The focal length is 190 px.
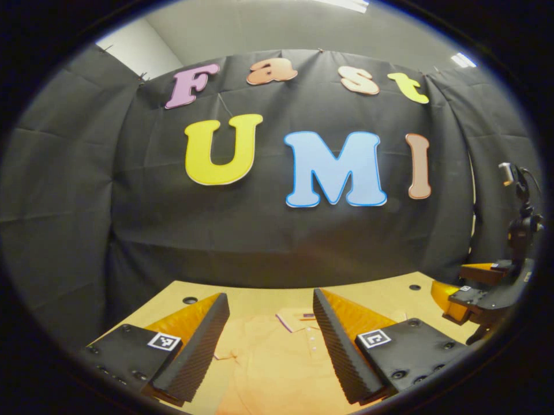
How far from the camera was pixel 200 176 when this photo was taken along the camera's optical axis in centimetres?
72.5

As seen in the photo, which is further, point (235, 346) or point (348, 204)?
point (348, 204)

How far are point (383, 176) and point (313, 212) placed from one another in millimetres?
347

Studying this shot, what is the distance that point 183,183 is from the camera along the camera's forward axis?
2.351ft

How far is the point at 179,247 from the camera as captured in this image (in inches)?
27.70

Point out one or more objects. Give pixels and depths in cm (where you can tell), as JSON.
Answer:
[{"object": "shirt", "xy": [270, 363]}, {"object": "table", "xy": [362, 291], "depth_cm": 60.8}]

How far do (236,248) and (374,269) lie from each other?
0.601 metres

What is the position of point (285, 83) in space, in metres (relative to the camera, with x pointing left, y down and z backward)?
(-0.050, -0.726, -0.746)

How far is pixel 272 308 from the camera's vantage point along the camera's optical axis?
0.539 m

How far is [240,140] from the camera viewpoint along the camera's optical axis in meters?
0.732

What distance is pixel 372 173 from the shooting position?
2.161 feet

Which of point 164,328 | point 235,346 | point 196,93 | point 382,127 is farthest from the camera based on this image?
point 196,93

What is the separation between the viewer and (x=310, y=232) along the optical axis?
0.691m

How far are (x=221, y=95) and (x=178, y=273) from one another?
1031 millimetres

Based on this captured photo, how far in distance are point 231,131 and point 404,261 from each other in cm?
105.1

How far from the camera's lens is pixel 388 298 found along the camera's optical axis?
0.509 meters

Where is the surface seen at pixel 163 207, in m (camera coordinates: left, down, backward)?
(0.508, -0.003, -0.713)

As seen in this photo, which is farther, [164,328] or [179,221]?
[179,221]
